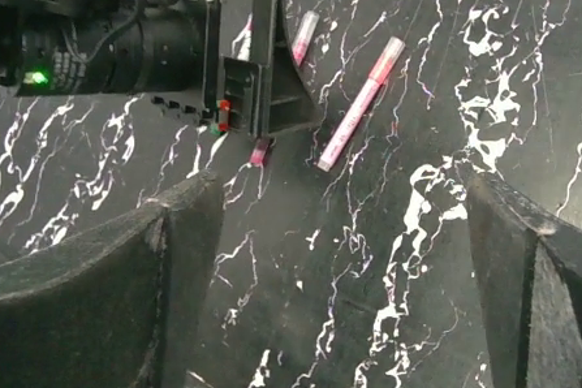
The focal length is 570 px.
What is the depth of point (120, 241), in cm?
9.4
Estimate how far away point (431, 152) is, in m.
0.421
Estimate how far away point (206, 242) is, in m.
0.132
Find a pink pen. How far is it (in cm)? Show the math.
Position in the image: (392, 52)
Edge pixels: (321, 169), (399, 40)
Span in pixels = sqrt((399 - 321)^2 + (169 - 40)^2) = 151 px
True span ≈ 12.1 cm
Depth = focal length * true span / span in pixels = 570 * 12.1 / 151 = 45.7 cm
